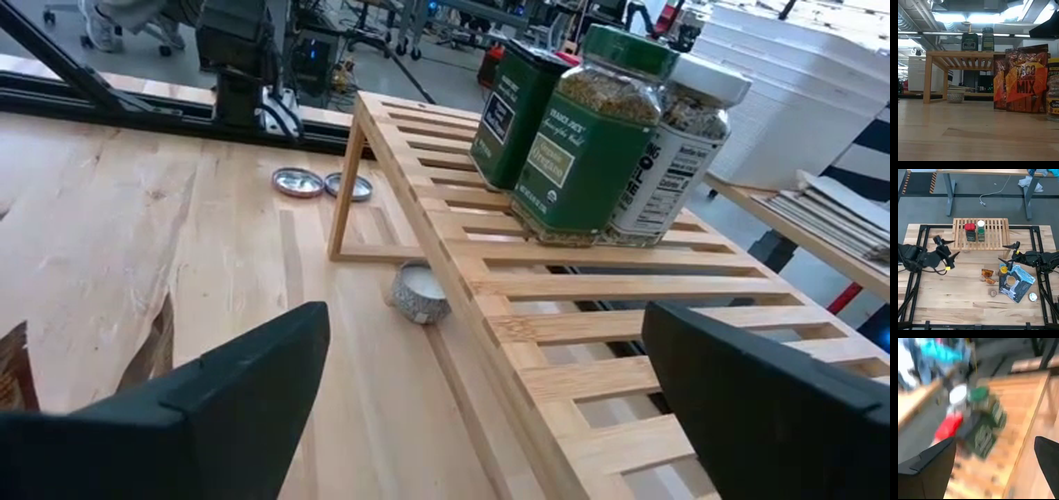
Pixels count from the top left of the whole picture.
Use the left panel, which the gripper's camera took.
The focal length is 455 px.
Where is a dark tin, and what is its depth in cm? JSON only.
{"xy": [522, 90], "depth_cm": 26.5}
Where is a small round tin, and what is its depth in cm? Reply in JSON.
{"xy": [418, 290], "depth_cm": 40.6}
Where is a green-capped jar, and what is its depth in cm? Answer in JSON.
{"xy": [598, 119], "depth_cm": 21.1}
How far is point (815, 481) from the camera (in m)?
0.06
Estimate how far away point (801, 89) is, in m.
0.90
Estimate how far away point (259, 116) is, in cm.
61.4
